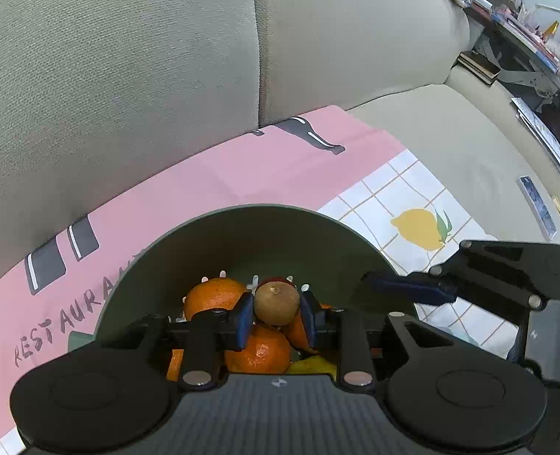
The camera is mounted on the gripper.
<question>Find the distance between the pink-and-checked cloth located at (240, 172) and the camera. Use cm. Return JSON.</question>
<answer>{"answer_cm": 25.9}</answer>
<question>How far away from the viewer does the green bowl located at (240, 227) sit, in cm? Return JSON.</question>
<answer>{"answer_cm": 15.8}</answer>
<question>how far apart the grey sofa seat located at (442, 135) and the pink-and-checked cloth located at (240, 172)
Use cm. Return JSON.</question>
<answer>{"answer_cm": 38.8}</answer>
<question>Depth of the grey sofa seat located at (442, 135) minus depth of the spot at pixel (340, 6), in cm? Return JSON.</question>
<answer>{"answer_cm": 14.6}</answer>
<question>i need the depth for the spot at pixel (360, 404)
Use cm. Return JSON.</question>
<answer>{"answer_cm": 5.0}</answer>
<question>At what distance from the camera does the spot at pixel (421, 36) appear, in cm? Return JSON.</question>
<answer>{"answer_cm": 42.9}</answer>
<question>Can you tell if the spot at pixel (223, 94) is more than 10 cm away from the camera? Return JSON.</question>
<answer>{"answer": true}</answer>
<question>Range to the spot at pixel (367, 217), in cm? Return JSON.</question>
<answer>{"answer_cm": 26.0}</answer>
